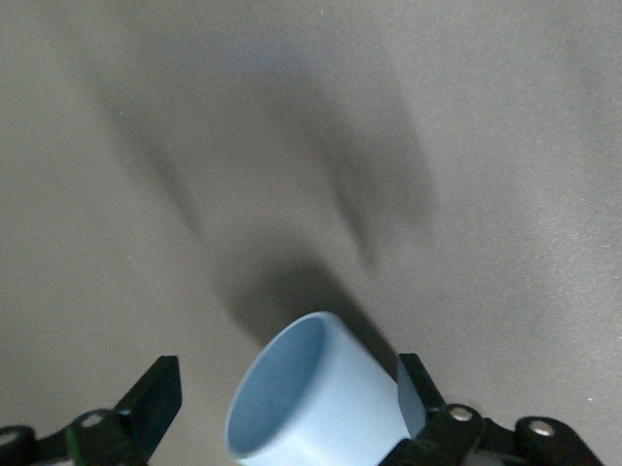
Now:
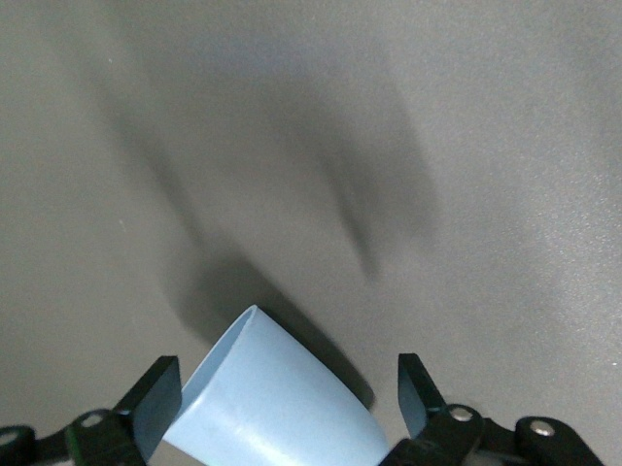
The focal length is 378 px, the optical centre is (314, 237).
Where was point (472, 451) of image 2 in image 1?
on the gripper
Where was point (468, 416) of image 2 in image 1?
on the gripper
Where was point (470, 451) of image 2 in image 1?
on the gripper
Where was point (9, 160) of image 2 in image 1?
[22, 197]
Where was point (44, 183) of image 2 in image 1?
[55, 218]
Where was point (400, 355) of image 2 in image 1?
on the gripper
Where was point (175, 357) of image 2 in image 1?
on the gripper
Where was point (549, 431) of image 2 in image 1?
on the gripper
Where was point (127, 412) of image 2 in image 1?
on the gripper
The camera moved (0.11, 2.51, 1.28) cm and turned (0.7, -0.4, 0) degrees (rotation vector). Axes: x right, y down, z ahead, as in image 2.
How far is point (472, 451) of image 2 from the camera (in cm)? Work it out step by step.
Same point in image 1: it moves with the camera, so can't triangulate
Depth by eye: about 9.2 cm
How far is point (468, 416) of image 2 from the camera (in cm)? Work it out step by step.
Same point in image 1: it moves with the camera, so can't triangulate
Depth by eye: about 10.3 cm
